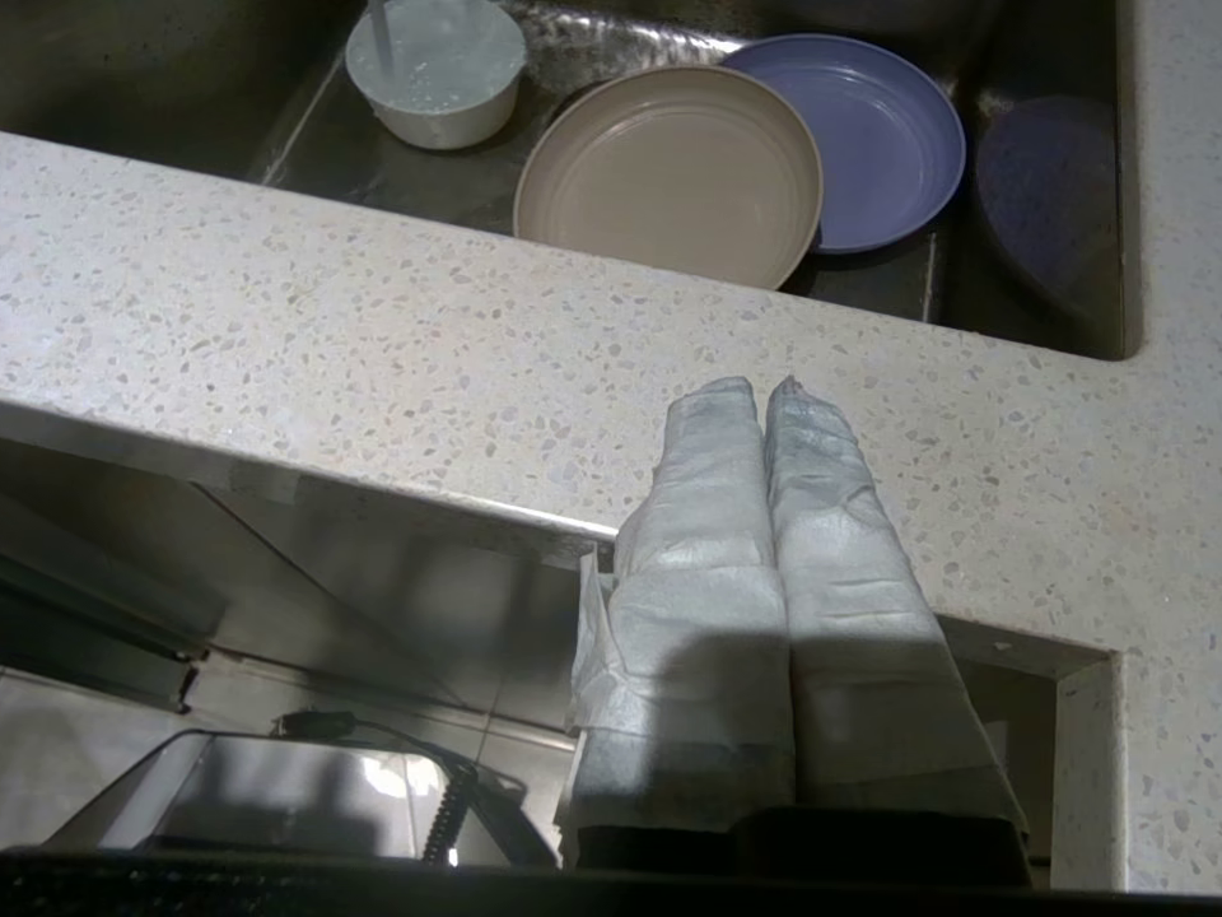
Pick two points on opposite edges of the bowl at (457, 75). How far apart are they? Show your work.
Real size ≈ 11.3 cm
Edges: (349, 75), (522, 75)
Apparent size = 522 - 349 = 173 px
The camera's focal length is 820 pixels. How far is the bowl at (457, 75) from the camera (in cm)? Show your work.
Distance = focal length · real size / apparent size = 820 · 11.3 / 173 = 53.6 cm
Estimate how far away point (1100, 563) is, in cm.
23.7
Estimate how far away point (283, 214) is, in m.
0.275
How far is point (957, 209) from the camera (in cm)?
51.7
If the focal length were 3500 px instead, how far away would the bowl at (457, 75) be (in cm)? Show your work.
Distance = focal length · real size / apparent size = 3500 · 11.3 / 173 = 228.6 cm
